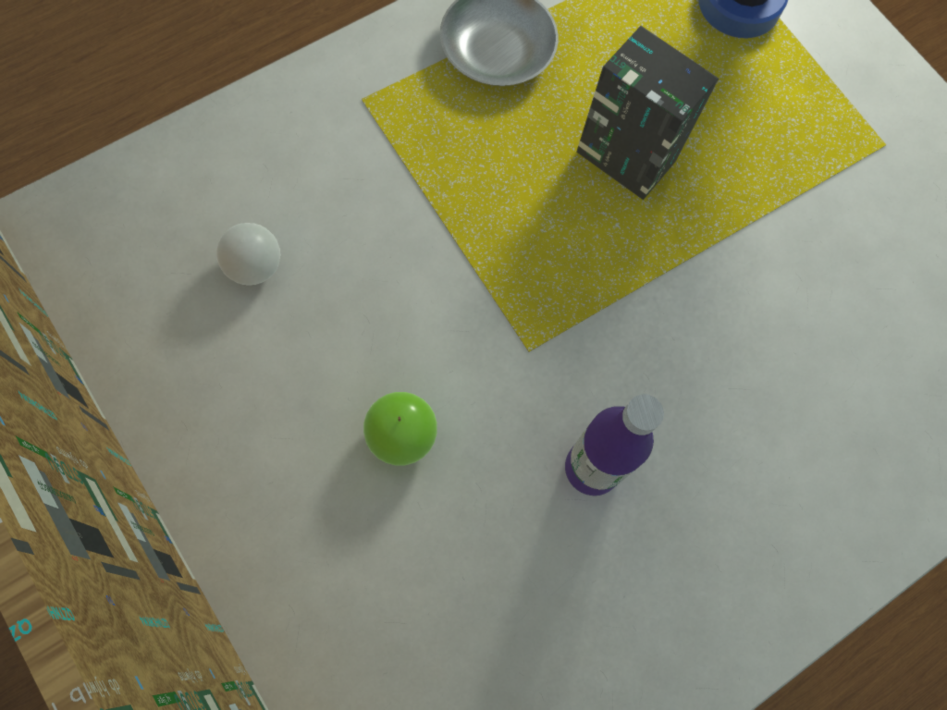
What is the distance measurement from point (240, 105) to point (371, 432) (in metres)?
0.445

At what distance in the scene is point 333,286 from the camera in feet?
3.209

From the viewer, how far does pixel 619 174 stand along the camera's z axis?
1.021 m

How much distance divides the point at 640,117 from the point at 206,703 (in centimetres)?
67.8

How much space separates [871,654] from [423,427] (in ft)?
4.317

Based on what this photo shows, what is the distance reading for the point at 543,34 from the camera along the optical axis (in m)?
1.078

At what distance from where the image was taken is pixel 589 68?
3.557ft

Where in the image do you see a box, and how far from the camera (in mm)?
(644,111), 903 mm

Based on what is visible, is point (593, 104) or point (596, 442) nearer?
point (596, 442)

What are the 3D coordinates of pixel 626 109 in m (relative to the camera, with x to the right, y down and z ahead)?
(0.160, -0.256, 0.919)

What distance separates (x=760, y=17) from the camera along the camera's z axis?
1080 millimetres

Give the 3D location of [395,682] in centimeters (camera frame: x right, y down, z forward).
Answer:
(-7.6, 31.7, 85.2)

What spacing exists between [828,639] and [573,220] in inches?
20.46

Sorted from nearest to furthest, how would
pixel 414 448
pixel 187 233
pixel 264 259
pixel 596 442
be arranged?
pixel 596 442 < pixel 414 448 < pixel 264 259 < pixel 187 233

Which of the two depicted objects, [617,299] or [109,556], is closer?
[109,556]

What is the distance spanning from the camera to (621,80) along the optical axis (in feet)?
2.915

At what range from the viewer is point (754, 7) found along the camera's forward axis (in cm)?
108.4

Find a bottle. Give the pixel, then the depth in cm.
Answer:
(613,446), 76.6 cm

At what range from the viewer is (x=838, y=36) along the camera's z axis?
3.685 ft
